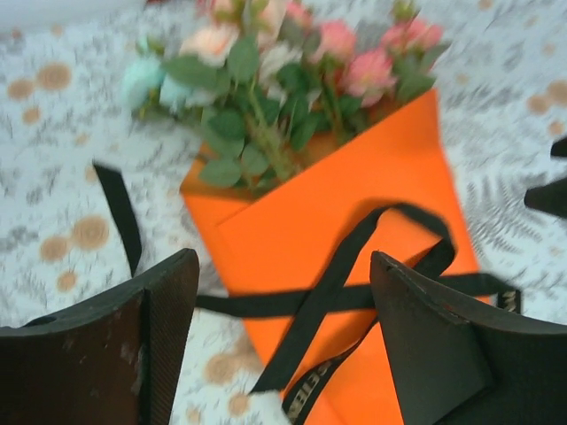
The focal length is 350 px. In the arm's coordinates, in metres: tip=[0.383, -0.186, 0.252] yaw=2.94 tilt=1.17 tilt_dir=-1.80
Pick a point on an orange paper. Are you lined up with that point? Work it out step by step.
Orange paper: pixel (272, 243)
Where the gripper would land if lowered vertically: (271, 290)
Gap right in the image ≈ 0.000 m
Gap up in the image ≈ 0.044 m
Image right, in the arm's axes = (cos(yaw), sin(yaw)) = (cos(2.94), sin(2.94)) = (-0.980, 0.200)
Image up, in the arm's axes = (-sin(yaw), cos(yaw)) = (-0.200, -0.980)
Move = gap right × image right + gap up × image up = 0.000 × (-0.980, 0.200) + 0.044 × (-0.200, -0.980) = (-0.009, -0.043) m
Target = tip + move = (0.383, -0.186) + (-0.009, -0.043) = (0.374, -0.229) m
Distance to move = √((-0.009)² + (-0.043)²) = 0.044 m
Lined up (within 0.02 m)? 0.044 ≥ 0.02, so no
